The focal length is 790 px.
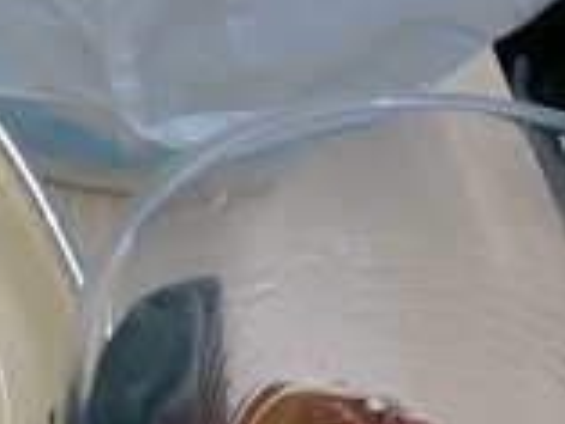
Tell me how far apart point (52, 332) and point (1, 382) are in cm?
1.6

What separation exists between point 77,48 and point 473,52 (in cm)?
13.4

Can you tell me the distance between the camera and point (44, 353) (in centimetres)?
17.1

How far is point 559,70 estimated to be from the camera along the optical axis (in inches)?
69.07

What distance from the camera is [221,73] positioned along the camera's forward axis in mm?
260

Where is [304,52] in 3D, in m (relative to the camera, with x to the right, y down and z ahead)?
(0.008, -0.050, 0.253)

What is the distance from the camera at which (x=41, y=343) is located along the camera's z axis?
0.565 feet

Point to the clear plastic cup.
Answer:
[473, 407]

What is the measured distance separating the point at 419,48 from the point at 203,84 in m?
0.074

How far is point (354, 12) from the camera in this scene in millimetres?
242

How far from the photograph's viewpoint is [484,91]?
22.70 inches

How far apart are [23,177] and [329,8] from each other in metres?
0.110

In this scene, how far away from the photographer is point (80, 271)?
0.170m

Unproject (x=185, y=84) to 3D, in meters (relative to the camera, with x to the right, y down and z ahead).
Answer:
(-0.031, -0.041, 0.265)

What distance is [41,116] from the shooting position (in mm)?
287
